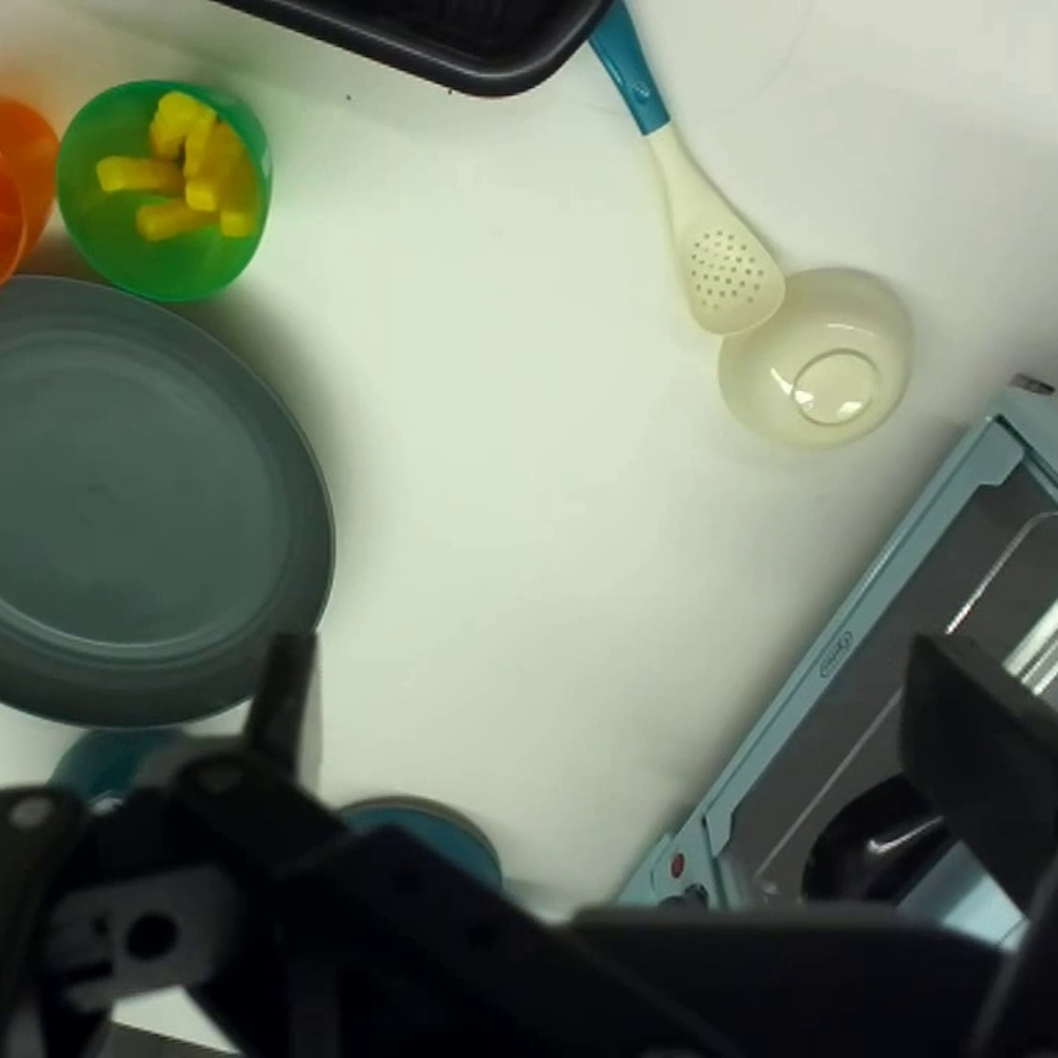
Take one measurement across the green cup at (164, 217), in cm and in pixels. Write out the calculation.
True size ≈ 8.0 cm
Endpoints: (164, 81), (164, 301)
Apparent size = 301 − 81 = 220 px
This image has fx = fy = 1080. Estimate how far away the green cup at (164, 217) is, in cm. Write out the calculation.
Distance = focal length × true size ÷ apparent size = 1080 × 8.0 ÷ 220 = 39.3 cm
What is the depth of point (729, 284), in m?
0.449
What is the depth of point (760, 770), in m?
0.510
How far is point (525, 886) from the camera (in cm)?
66.7
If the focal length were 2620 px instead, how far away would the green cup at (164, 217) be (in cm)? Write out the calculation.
Distance = focal length × true size ÷ apparent size = 2620 × 8.0 ÷ 220 = 95.3 cm
